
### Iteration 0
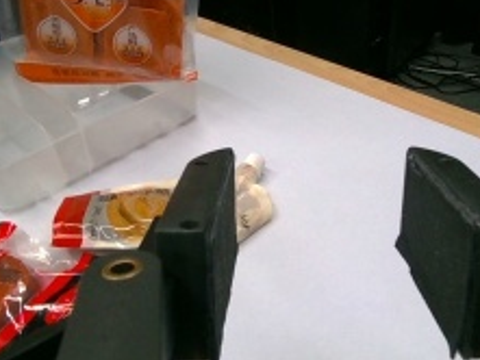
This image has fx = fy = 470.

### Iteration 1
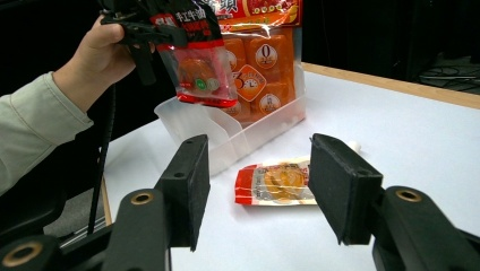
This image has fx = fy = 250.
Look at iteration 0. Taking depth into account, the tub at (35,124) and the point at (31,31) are 101 millimeters apart.
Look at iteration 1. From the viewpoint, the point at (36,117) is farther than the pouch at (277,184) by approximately 66 millimeters.
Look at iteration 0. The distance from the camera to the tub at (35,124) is 499 millimeters.
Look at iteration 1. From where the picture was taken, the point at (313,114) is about 443 millimeters away.
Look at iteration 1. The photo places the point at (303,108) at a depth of 418 millimeters.
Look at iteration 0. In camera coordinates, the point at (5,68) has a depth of 478 millimeters.
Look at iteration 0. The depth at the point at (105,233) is 349 millimeters.
